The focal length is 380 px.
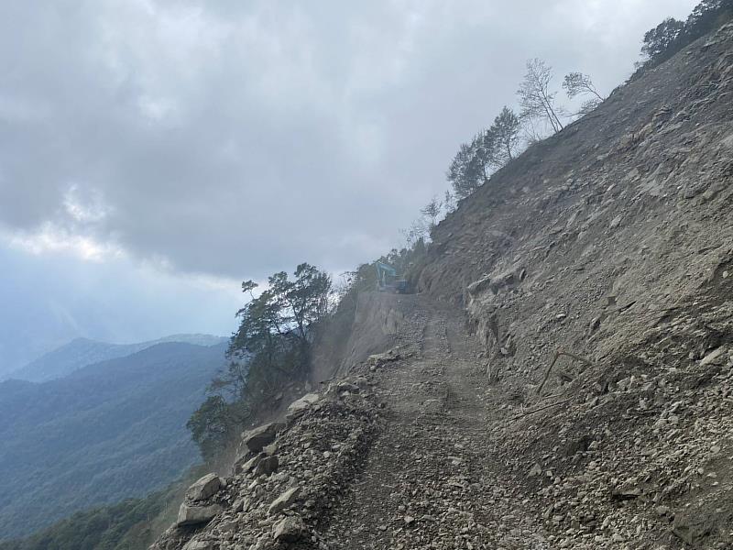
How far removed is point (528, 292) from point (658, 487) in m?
10.5

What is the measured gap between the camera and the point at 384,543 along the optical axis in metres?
5.44

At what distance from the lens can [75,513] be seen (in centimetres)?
4534

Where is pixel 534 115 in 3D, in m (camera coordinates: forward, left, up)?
(37.38, -16.36, 15.56)

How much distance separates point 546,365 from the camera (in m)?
9.52

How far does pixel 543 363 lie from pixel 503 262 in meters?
11.1

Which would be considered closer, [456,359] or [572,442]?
[572,442]

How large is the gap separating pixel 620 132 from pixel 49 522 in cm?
10461

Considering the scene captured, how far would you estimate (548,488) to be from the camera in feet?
19.4

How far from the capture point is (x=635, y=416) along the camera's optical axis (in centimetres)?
564

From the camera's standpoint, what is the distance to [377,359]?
50.3ft

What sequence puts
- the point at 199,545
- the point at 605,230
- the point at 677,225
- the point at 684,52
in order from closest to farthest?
1. the point at 199,545
2. the point at 677,225
3. the point at 605,230
4. the point at 684,52

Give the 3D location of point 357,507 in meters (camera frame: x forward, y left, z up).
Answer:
(6.23, 0.14, -3.77)

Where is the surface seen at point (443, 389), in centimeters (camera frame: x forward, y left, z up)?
(1167, -235, -347)

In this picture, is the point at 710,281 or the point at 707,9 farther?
the point at 707,9

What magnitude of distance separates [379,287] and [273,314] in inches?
418

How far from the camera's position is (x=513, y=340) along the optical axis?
12258mm

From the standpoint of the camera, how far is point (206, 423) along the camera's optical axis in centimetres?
2867

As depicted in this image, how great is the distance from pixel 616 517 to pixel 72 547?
4827 centimetres

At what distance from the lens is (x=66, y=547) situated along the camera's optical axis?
35688 mm

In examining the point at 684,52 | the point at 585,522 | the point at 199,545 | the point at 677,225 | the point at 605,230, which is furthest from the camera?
the point at 684,52

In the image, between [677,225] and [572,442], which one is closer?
[572,442]

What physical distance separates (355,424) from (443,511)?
334cm
